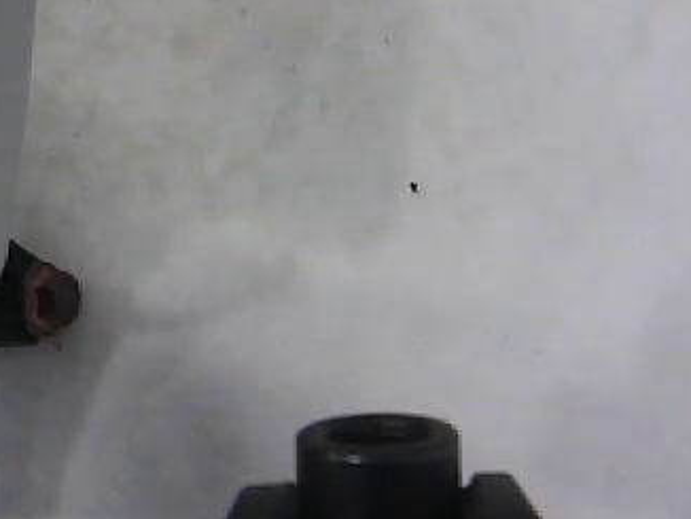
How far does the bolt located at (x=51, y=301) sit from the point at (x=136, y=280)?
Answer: 23 mm
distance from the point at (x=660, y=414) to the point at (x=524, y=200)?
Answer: 66 mm
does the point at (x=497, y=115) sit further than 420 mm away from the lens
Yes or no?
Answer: No
